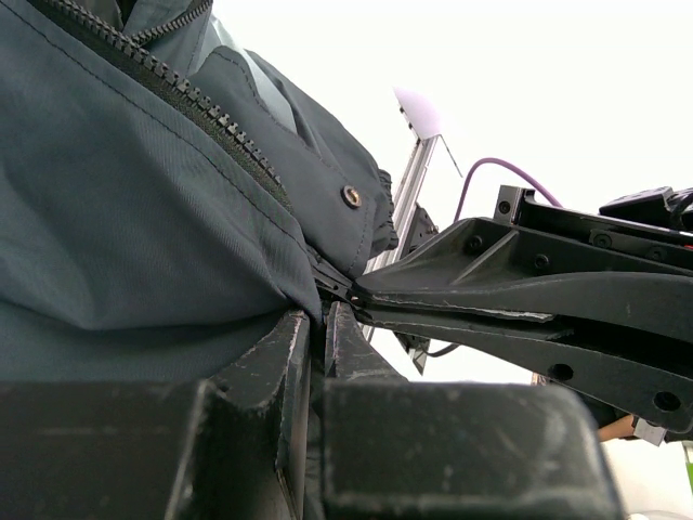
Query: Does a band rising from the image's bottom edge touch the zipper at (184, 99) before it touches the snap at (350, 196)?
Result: no
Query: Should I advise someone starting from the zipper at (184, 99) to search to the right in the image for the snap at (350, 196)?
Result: yes
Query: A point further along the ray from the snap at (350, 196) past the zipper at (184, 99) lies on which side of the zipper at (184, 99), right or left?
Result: left
